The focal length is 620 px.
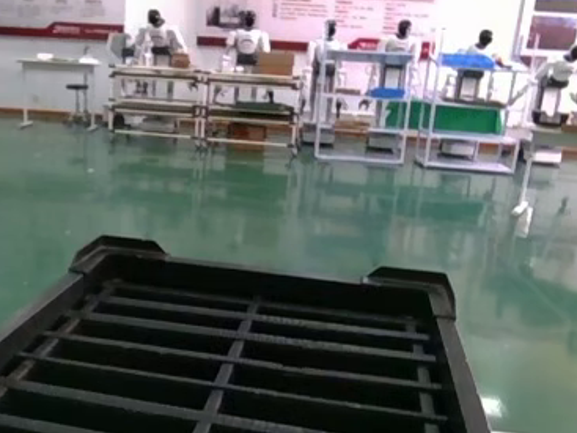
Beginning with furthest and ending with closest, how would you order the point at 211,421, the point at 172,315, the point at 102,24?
the point at 102,24 > the point at 172,315 > the point at 211,421

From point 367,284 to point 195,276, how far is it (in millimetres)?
160

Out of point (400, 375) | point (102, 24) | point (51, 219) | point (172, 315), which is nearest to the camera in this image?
point (400, 375)

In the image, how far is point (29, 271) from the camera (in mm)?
2839

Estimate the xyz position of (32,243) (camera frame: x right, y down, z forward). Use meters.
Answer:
(-1.399, 0.143, 3.227)

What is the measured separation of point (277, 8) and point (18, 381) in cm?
644.9

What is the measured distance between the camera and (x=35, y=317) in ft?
1.481

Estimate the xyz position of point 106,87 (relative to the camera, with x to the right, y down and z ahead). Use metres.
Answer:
(-1.947, -1.379, 6.464)

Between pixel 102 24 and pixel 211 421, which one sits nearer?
pixel 211 421

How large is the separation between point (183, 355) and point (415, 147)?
20.118 ft

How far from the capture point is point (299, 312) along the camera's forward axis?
562 mm

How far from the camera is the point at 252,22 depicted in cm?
647.9

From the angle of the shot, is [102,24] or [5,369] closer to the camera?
[5,369]

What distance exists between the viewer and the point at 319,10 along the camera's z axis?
6427 mm

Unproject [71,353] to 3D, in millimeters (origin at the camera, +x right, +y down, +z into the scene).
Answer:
(-167, 106, 455)

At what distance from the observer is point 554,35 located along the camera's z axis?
6.299 m

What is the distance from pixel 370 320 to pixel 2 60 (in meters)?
7.047

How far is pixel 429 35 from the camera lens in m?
6.480

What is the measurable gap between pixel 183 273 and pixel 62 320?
5.17 inches

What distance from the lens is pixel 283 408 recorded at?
40.6 cm

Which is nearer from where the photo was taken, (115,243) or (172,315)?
(172,315)

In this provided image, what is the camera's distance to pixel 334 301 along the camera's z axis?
577 mm

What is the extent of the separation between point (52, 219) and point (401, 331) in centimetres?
349.5
